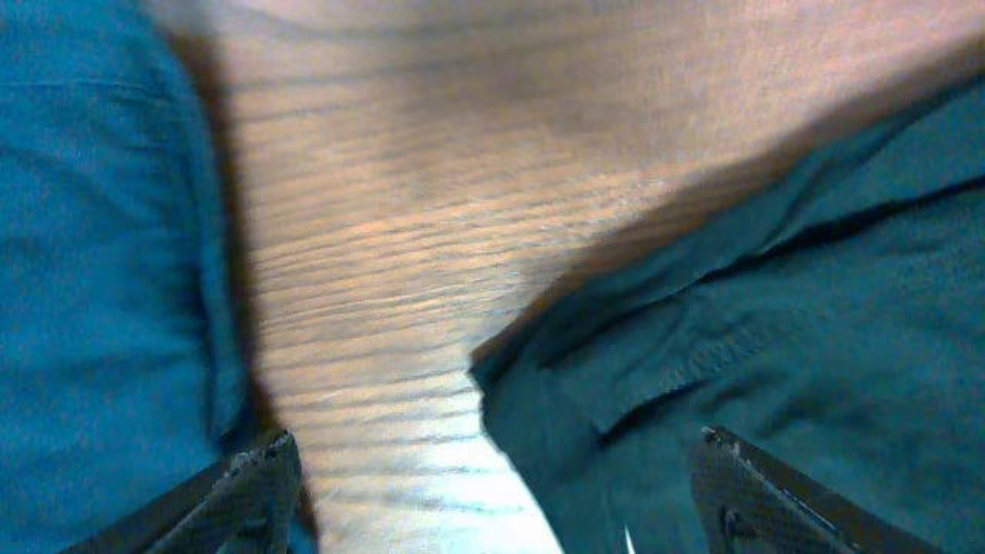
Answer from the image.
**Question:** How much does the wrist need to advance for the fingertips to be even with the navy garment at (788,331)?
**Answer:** 0.092 m.

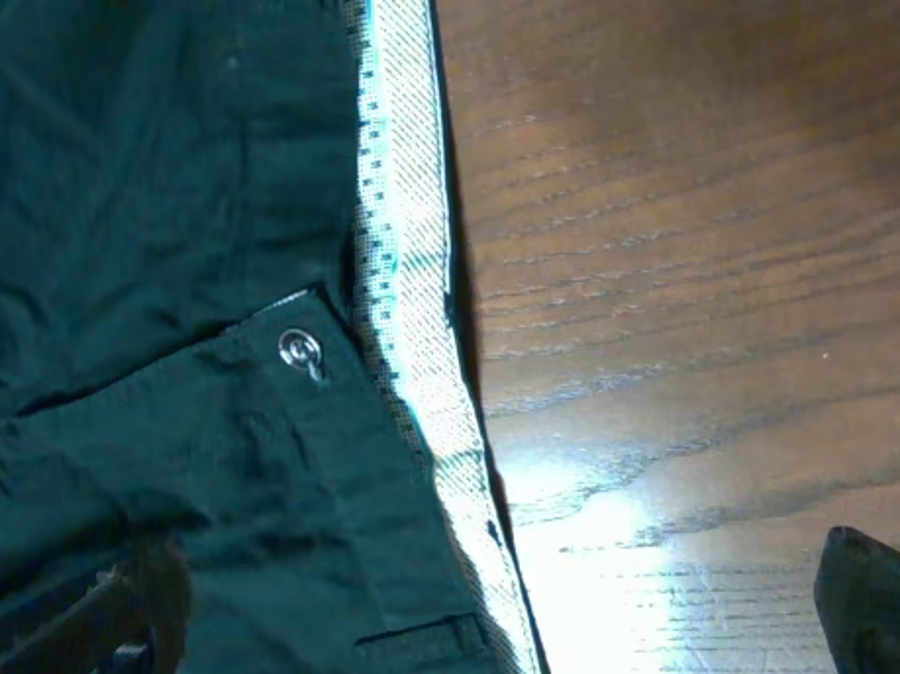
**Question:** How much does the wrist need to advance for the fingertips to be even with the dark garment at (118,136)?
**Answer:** 0.177 m.

